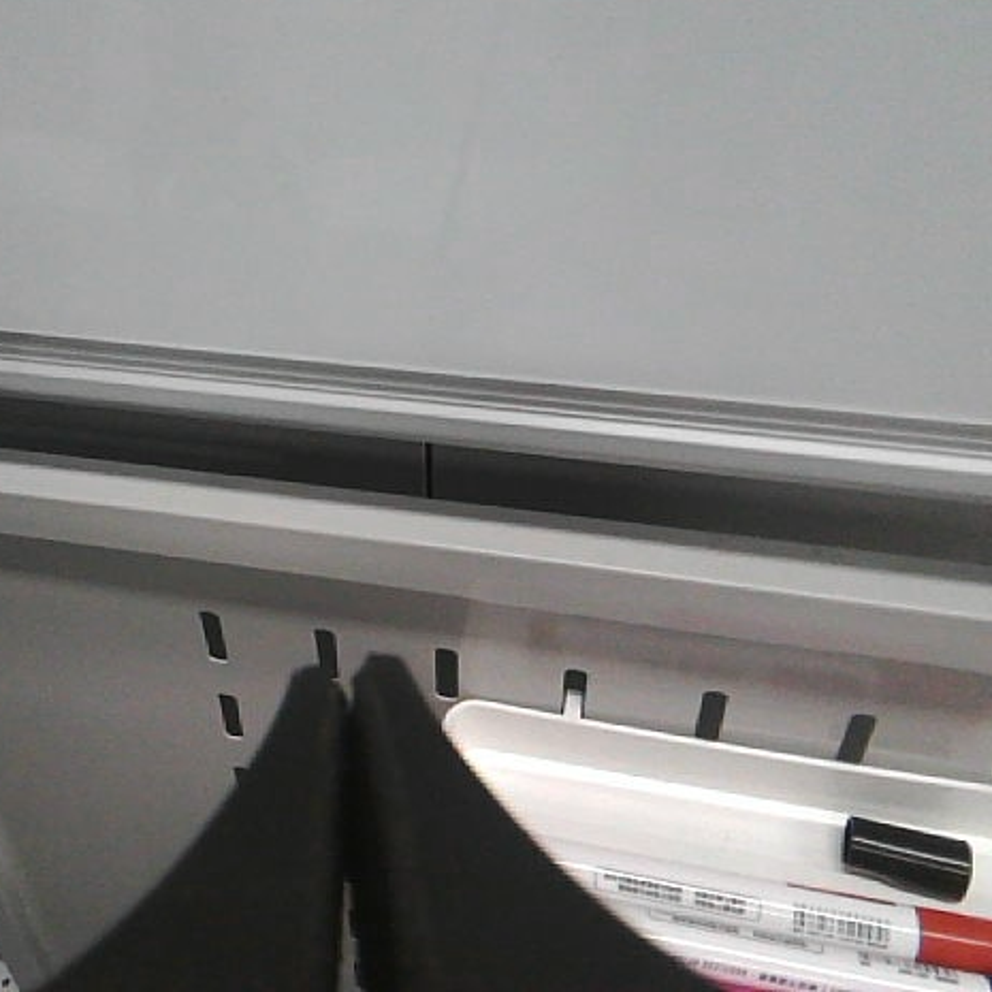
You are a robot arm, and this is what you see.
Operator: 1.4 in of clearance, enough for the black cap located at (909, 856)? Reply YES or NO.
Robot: YES
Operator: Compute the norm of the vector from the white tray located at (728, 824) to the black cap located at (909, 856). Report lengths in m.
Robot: 0.049 m
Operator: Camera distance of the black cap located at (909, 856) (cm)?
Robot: 30.1 cm
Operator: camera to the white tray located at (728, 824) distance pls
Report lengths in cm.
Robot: 32.0 cm
